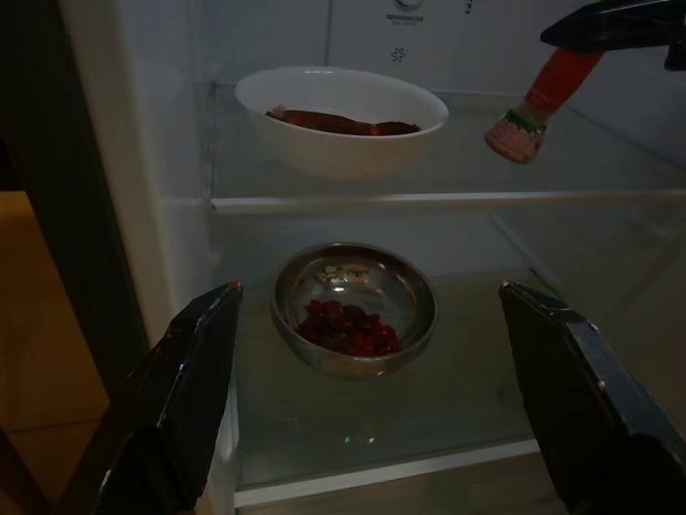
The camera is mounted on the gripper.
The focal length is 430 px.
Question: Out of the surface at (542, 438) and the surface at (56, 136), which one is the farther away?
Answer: The surface at (56, 136) is further.

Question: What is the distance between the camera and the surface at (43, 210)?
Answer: Estimated at 0.119 metres.

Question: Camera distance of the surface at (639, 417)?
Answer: I'd estimate 0.063 metres.

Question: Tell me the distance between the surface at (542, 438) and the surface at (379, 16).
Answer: I get 0.473 metres.

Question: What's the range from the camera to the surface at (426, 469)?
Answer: Its depth is about 0.379 metres.

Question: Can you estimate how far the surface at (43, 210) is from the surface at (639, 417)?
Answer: Best guess: 0.145 metres.

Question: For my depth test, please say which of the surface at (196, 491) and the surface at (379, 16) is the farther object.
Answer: The surface at (379, 16), I'd say.

